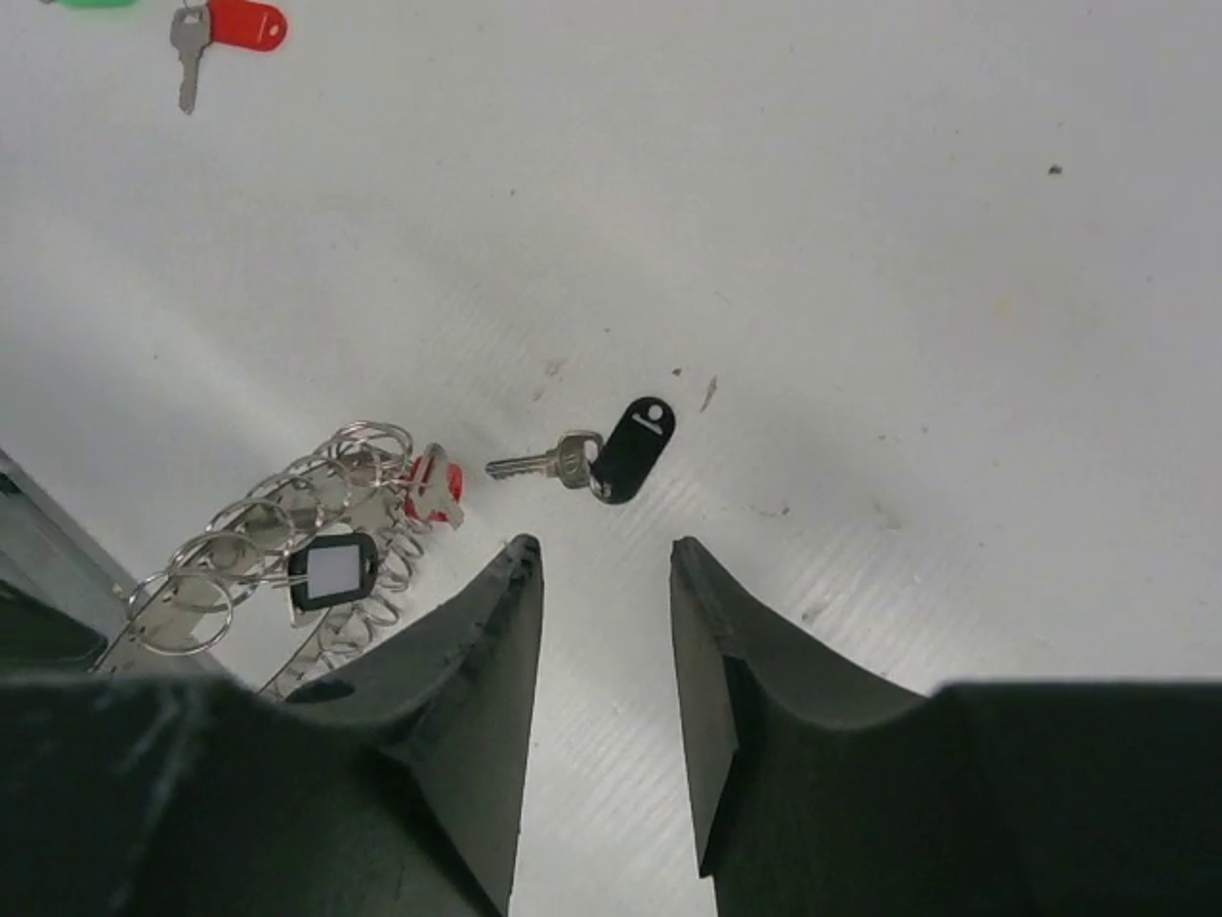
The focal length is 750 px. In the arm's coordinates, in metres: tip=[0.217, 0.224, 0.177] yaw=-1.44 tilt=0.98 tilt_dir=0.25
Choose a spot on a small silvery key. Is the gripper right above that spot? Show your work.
Small silvery key: pixel (566, 463)
Where the gripper would land: (681, 539)
Error right in the image ≈ -0.049 m
Error up in the image ≈ 0.032 m
Image right, in the arm's axes = (cos(yaw), sin(yaw)) = (cos(-1.44), sin(-1.44)) = (0.130, -0.991)
Image up, in the arm's axes = (-sin(yaw), cos(yaw)) = (0.991, 0.130)
Move = error right × image right + error up × image up = -0.049 × (0.130, -0.991) + 0.032 × (0.991, 0.130) = (0.025, 0.053) m
Goal = tip + move = (0.217, 0.224) + (0.025, 0.053) = (0.242, 0.277) m
Distance to move = √(0.025² + 0.053²) = 0.059 m
Lined up (within 0.02 m)? 0.059 ≥ 0.02, so no
